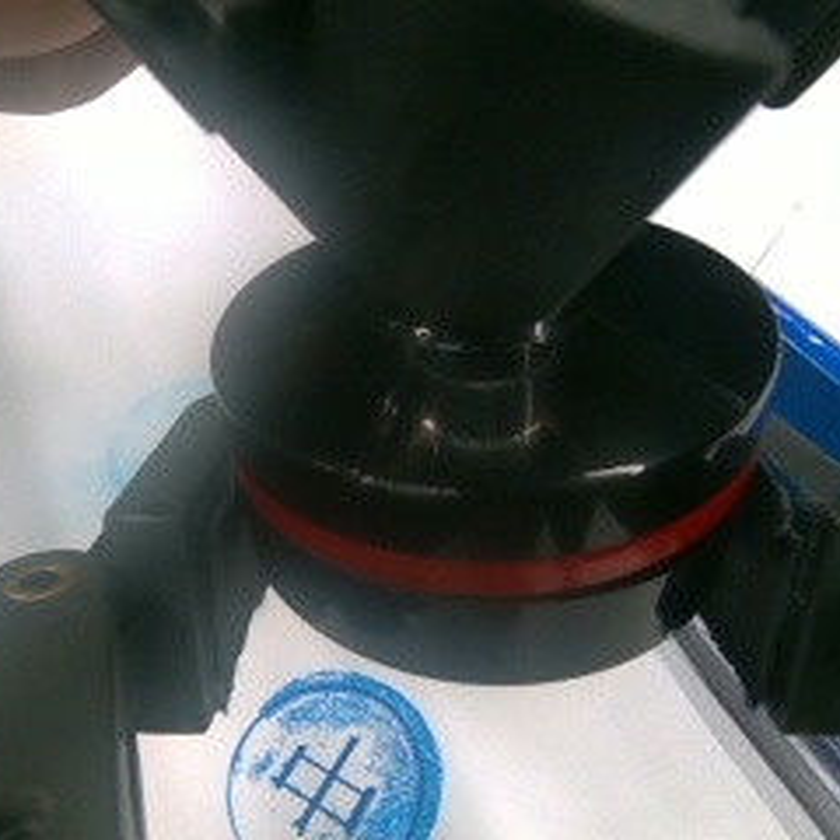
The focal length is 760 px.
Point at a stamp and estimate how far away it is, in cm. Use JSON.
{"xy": [334, 764], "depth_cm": 15.3}
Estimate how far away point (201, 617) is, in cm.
7.3
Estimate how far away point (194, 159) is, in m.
0.30
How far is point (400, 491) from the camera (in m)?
0.07
